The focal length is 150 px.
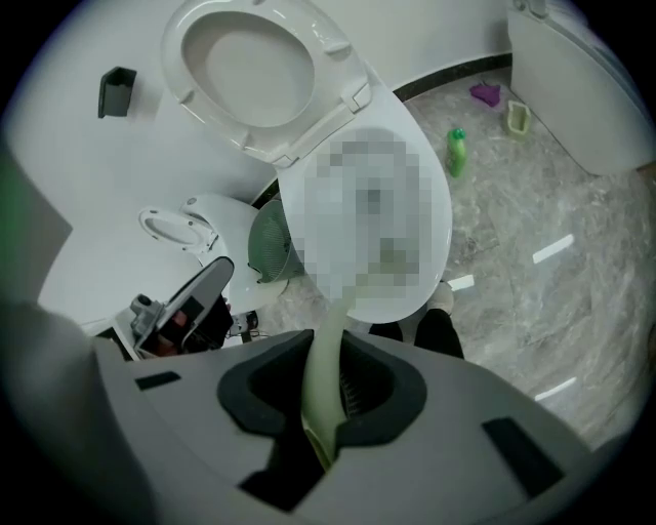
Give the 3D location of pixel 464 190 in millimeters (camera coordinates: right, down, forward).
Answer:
(513, -254, 437)

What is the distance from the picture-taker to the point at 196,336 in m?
0.147

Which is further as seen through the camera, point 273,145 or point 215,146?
point 215,146

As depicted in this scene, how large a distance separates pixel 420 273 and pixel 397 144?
9.80 inches

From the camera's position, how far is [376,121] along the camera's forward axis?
257 millimetres

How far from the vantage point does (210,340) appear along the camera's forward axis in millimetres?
159

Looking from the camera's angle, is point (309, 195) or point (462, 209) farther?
point (462, 209)

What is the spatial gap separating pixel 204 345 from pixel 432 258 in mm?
343

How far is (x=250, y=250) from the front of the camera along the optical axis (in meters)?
0.710

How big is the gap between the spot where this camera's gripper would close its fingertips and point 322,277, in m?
0.225

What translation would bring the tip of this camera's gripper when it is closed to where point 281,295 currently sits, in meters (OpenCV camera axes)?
(-0.311, 0.208, 0.927)

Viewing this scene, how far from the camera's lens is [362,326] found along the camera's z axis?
0.682 m

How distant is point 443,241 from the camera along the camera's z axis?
0.651 feet

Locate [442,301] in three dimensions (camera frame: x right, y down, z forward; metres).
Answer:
(0.401, 0.153, 0.457)

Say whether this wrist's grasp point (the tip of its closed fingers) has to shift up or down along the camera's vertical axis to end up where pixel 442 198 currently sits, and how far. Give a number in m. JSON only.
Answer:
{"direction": "up", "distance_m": 0.145}

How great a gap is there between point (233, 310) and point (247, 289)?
140 mm

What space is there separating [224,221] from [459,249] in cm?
100.6

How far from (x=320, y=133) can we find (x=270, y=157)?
0.486 feet

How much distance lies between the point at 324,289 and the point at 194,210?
0.742m

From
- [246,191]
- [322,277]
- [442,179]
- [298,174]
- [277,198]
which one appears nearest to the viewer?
[442,179]

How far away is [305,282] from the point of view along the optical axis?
896 millimetres

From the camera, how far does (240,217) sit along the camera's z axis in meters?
0.741

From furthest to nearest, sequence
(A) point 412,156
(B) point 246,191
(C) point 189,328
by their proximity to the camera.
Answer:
(B) point 246,191 → (A) point 412,156 → (C) point 189,328

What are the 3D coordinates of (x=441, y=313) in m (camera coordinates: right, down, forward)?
(0.376, 0.182, 0.428)

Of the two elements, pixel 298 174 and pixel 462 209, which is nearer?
pixel 298 174

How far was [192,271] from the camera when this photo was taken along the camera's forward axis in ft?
3.618

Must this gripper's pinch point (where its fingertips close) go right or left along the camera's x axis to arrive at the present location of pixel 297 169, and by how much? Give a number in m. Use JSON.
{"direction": "left", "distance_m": 0.074}
